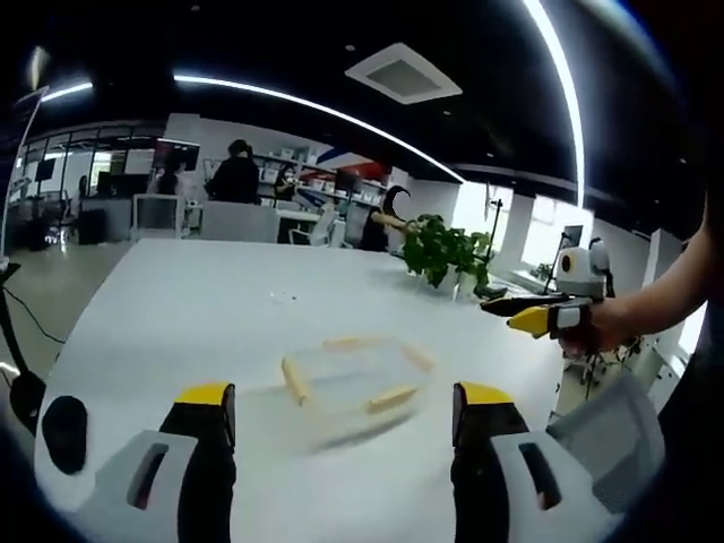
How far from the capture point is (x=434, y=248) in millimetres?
816

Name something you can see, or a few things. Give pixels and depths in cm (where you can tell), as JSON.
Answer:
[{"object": "clear plastic food container", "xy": [354, 379]}, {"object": "potted green plant", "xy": [447, 251], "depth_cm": 79.3}, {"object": "white table", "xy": [226, 317], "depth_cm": 41.5}]

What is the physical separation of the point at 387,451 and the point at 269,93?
14.922ft

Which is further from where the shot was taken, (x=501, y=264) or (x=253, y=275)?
(x=501, y=264)

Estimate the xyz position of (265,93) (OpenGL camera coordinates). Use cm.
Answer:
(-152.9, 309.3, -304.9)

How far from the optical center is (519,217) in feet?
15.53

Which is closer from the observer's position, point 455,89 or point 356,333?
point 356,333

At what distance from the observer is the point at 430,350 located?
1.553 ft

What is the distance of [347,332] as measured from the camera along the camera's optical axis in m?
0.48

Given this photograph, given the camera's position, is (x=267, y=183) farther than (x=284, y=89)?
Yes

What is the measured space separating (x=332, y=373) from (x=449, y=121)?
13.997 feet

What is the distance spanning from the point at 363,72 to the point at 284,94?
1.85m

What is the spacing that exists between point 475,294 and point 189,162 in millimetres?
3282

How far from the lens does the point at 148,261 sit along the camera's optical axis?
21.18 inches

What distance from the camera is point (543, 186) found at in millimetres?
4134

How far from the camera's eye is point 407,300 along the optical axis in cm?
74.5

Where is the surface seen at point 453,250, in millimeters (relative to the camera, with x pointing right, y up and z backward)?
(354, 81, -807)

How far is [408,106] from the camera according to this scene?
310.3 cm
